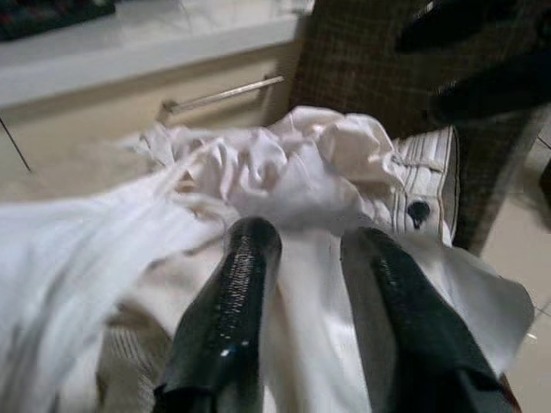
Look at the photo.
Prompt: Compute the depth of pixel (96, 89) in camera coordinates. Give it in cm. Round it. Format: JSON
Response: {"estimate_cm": 43}

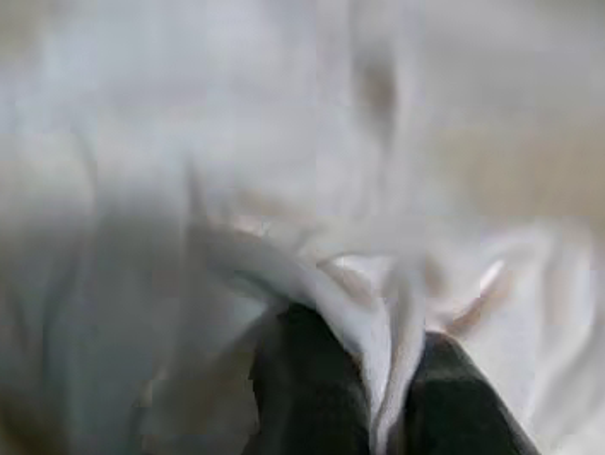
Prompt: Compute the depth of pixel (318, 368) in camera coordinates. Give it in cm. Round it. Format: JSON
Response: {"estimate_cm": 7}

